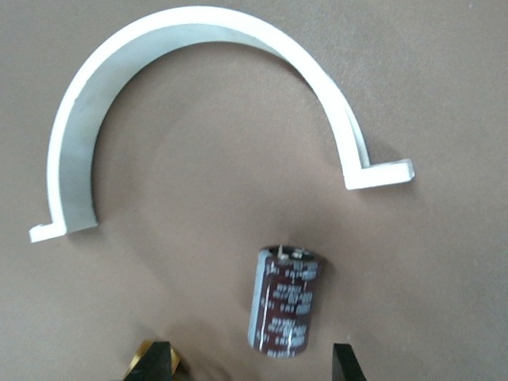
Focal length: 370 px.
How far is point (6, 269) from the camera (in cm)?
24.5
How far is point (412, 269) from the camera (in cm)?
17.5
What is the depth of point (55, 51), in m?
0.21
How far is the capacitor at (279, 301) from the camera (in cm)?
16.9
